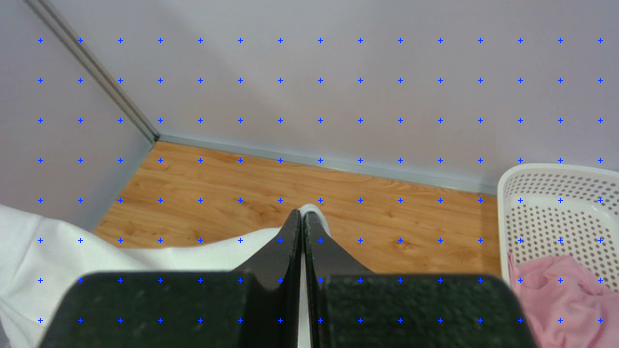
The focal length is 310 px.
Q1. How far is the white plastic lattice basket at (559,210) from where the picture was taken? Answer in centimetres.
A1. 60.4

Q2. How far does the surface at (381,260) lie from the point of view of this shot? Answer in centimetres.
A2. 62.0

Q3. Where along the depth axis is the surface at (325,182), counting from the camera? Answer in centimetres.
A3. 74.8

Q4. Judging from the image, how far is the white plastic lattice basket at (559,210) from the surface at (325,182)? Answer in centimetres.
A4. 47.5

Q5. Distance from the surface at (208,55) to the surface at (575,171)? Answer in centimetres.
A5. 72.8

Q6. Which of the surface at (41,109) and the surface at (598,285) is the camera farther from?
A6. surface at (41,109)

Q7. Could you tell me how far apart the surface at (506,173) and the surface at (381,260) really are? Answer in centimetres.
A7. 28.7

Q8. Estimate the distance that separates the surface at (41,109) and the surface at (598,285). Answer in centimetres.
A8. 110.8

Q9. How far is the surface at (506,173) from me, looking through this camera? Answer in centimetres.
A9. 57.9

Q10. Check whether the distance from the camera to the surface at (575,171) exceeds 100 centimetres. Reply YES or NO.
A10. NO

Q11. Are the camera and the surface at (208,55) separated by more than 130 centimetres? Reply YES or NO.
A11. NO

